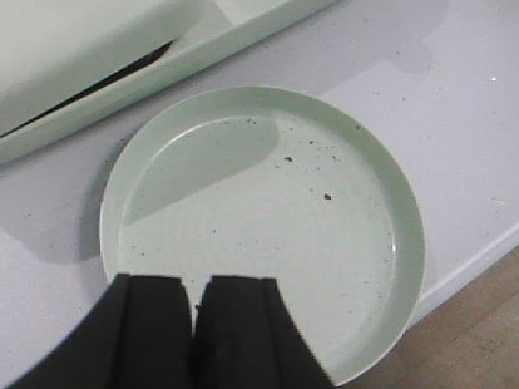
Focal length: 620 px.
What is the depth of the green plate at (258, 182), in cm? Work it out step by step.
Actual size ≈ 18.4 cm
Edge pixels: (126, 148), (420, 284)
Apparent size = √((420 - 126)² + (284 - 148)²) = 324 px
Distance from the camera = focal length × actual size / apparent size = 620 × 18.4 / 324 = 35.2 cm
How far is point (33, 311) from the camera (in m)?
0.34
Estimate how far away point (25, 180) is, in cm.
37.2
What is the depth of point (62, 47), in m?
0.29
